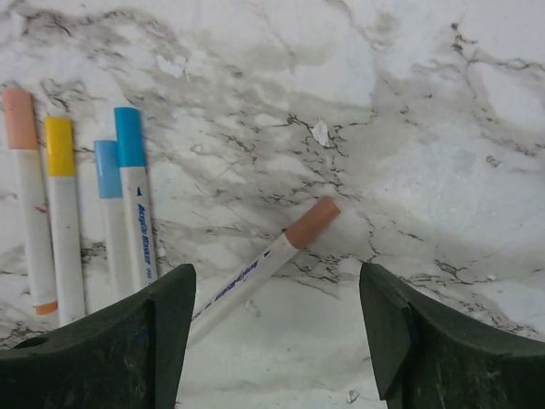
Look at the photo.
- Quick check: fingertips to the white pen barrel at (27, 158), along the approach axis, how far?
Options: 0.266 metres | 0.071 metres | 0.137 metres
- 0.071 metres
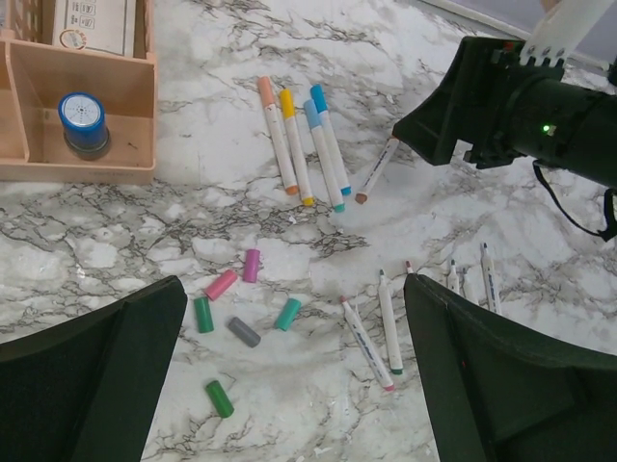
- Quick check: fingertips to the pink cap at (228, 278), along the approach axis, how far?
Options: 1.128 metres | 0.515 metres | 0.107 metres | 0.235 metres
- 0.107 metres
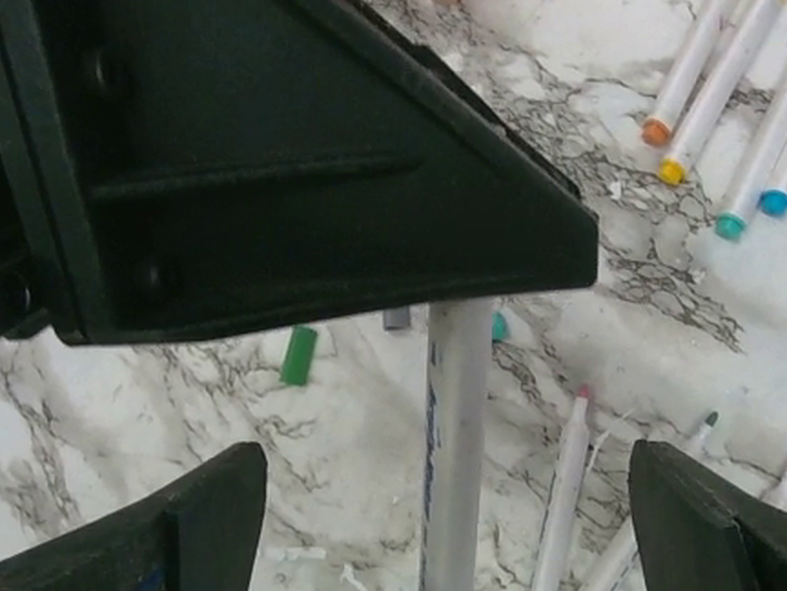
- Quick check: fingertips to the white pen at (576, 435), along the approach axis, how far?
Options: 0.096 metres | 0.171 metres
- 0.096 metres
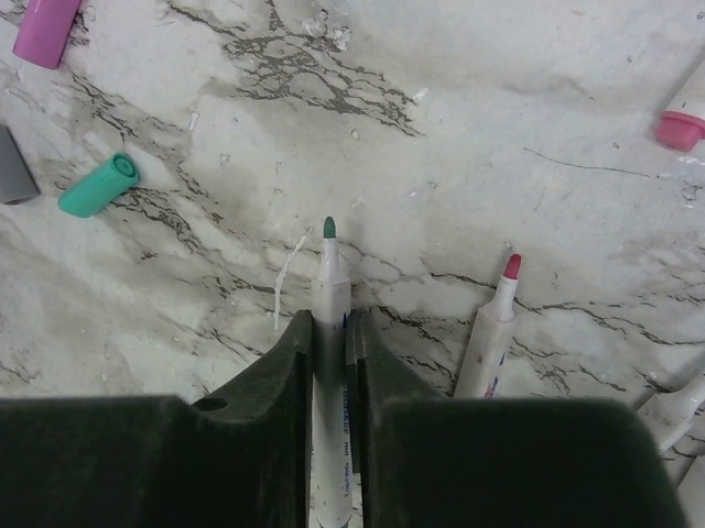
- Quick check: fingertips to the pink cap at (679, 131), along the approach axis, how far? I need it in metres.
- 0.017 metres
